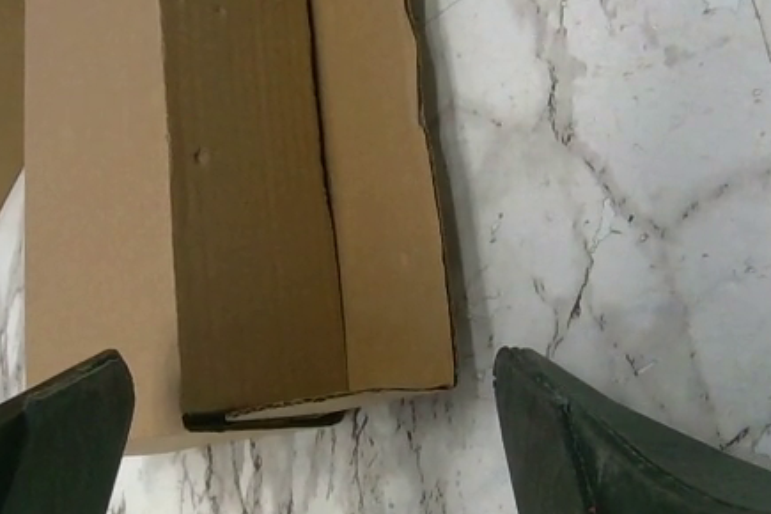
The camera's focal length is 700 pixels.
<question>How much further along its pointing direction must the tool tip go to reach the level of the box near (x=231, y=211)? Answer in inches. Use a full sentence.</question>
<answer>The approach depth from the fingertips to the box near (x=231, y=211) is about 1.7 inches.</answer>
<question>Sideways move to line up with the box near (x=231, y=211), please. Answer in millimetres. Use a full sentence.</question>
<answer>The lateral shift required before the jaws line up with the box near (x=231, y=211) is 21 millimetres left.</answer>
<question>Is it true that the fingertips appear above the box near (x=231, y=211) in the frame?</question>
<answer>No.</answer>
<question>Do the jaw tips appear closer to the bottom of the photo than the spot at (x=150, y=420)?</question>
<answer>No.</answer>
